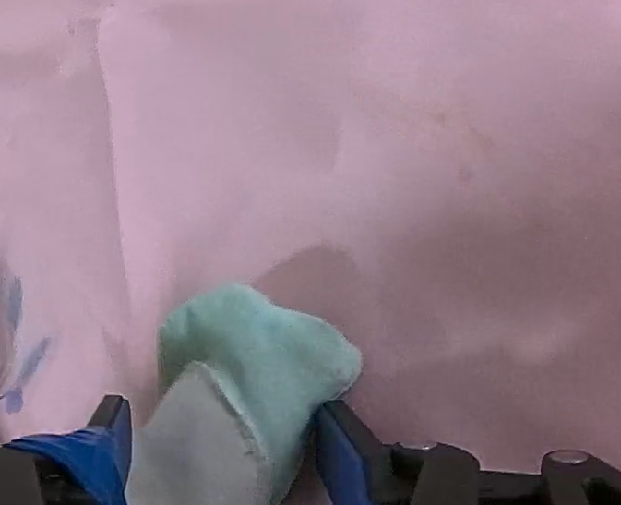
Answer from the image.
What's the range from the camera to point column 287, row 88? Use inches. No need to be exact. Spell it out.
eight inches
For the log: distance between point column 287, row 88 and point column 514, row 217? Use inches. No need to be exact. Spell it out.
four inches
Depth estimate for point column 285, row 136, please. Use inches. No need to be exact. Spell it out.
eight inches
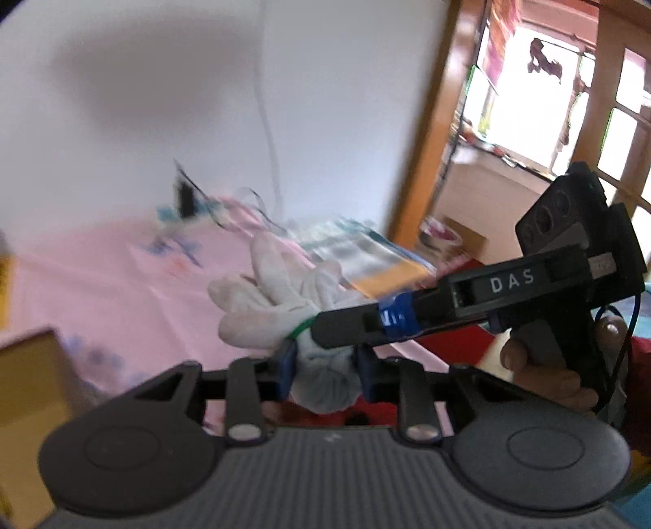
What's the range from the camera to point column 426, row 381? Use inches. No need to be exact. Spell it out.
three inches
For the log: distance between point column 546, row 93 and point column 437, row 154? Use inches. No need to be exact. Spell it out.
forty-five inches
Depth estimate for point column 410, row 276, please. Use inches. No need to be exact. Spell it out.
thirty inches
